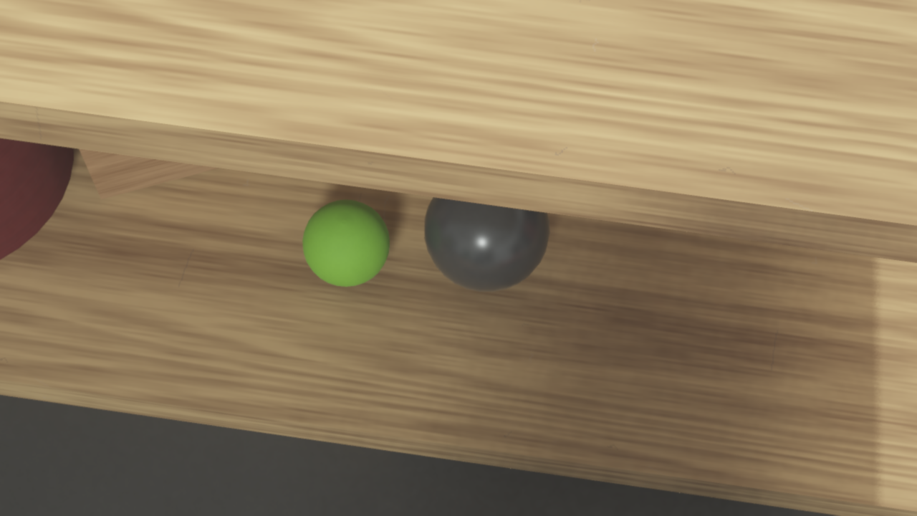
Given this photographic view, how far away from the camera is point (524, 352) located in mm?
412

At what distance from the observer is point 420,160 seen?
252mm

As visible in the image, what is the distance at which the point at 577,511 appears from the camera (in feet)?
1.323

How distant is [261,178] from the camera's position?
438 mm

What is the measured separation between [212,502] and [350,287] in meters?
0.081

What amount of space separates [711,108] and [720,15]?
24 mm

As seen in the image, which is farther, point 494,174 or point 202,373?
point 202,373

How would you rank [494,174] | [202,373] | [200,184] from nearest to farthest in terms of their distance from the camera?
[494,174], [202,373], [200,184]

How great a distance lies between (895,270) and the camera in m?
0.429

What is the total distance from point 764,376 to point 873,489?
4.7cm

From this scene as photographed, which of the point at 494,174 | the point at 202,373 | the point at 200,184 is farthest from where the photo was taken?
the point at 200,184

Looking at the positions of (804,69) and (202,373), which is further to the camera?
(202,373)

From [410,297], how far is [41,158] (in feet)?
0.410

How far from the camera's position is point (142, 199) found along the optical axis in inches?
17.05

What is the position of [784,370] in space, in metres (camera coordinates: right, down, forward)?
(0.104, 0.036, 0.411)

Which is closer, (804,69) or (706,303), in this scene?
(804,69)

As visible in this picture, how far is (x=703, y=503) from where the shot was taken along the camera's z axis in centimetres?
40.6

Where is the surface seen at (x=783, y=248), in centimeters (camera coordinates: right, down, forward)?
(10.9, -0.3, 43.2)

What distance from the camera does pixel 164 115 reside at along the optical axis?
0.832ft

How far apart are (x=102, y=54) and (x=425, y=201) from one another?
0.188m

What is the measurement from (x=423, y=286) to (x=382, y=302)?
0.014 meters

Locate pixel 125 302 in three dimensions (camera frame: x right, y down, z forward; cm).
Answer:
(-10.7, 1.4, 41.6)

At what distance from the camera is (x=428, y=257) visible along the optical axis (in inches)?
16.78
